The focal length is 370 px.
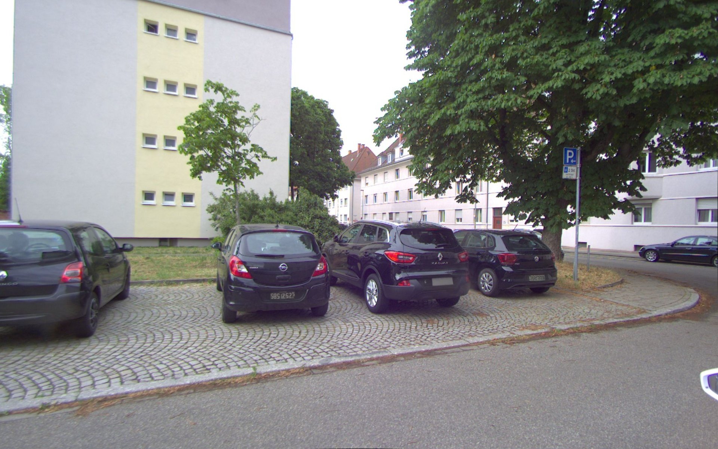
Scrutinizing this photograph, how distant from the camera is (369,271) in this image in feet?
23.1

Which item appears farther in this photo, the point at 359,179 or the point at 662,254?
the point at 359,179

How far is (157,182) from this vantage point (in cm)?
1881

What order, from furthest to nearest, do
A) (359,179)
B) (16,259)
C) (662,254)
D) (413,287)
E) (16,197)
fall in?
(359,179), (662,254), (16,197), (413,287), (16,259)

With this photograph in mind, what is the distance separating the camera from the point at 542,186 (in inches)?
457

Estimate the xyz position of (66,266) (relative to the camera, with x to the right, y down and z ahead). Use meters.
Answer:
(-3.70, 0.47, 4.61)

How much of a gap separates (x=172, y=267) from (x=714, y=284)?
50.6ft

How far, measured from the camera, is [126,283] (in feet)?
26.2

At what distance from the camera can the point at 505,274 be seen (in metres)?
7.93

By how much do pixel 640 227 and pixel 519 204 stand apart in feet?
56.3

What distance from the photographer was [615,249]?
24.7 m

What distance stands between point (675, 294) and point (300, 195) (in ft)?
51.0

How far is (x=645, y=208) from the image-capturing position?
2424 centimetres

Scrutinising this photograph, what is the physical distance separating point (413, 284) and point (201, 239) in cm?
1675

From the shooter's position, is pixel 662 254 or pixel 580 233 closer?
pixel 662 254

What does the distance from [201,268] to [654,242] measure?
22.1m

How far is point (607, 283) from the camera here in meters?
9.47

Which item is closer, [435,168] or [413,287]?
[413,287]

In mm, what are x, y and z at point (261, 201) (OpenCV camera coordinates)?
(-4967, -1203, 18320)

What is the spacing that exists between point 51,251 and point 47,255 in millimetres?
119

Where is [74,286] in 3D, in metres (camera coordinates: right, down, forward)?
(-3.54, 0.70, 4.53)

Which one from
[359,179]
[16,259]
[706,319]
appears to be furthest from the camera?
[359,179]

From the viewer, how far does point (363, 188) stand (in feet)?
206
